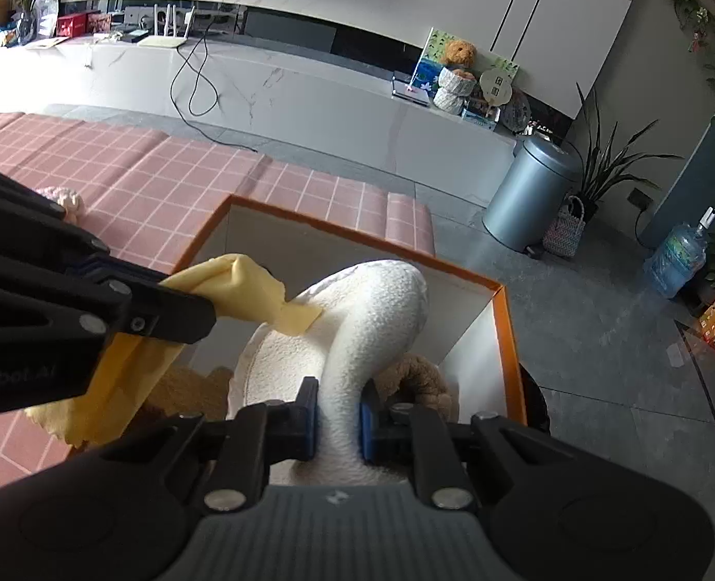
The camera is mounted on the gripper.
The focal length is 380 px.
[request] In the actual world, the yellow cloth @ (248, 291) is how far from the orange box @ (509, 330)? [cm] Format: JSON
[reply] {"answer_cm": 17.8}
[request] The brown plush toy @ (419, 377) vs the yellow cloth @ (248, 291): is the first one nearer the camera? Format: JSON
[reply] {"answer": false}
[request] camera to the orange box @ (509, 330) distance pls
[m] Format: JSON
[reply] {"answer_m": 0.245}
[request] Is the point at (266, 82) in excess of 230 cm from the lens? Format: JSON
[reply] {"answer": false}
